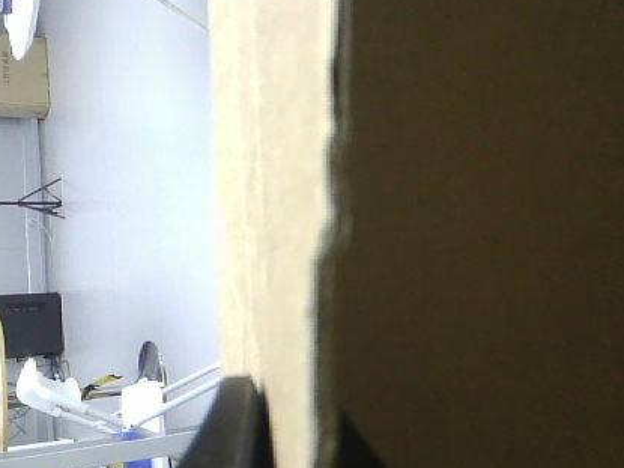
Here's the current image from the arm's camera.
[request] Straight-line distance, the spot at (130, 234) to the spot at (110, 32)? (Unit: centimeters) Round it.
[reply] 98 centimeters
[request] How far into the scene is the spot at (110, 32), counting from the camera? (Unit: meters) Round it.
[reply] 3.45 meters
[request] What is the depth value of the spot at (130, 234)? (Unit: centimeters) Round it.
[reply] 324 centimeters
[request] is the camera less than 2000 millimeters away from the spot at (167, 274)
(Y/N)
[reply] N
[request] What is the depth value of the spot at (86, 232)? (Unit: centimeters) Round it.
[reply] 370 centimeters
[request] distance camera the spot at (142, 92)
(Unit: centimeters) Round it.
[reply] 312 centimeters
